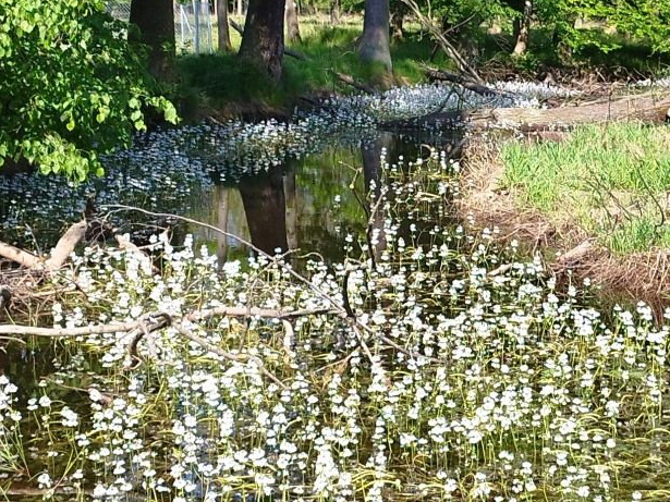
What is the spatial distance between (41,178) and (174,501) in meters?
11.9

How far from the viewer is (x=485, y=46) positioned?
136 feet

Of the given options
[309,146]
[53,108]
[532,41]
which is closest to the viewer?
[53,108]

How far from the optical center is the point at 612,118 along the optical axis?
74.3 ft

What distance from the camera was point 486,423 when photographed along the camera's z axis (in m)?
7.58

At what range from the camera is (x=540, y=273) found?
11536 mm

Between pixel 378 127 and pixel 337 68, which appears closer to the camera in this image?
pixel 378 127

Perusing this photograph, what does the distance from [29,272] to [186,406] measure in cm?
302

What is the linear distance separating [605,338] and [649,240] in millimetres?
3017

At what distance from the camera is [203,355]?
30.8ft

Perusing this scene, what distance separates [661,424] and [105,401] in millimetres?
3805

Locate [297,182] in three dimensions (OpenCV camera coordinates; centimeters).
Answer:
(-53, -105, 1944)

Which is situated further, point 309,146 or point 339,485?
point 309,146

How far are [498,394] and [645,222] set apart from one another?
4366 mm

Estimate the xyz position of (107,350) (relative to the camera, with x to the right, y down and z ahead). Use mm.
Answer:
(-1707, 761, 9985)

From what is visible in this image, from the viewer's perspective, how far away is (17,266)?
476 inches

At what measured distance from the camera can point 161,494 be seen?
7.30 meters

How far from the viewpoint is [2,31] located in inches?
452

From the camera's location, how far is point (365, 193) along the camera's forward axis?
18.1 meters

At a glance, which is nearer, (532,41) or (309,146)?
(309,146)

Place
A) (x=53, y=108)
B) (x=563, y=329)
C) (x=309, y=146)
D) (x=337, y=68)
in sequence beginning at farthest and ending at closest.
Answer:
1. (x=337, y=68)
2. (x=309, y=146)
3. (x=53, y=108)
4. (x=563, y=329)

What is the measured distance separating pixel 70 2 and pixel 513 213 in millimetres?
5839

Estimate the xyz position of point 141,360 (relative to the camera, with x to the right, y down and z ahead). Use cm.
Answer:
(-135, 78, 922)
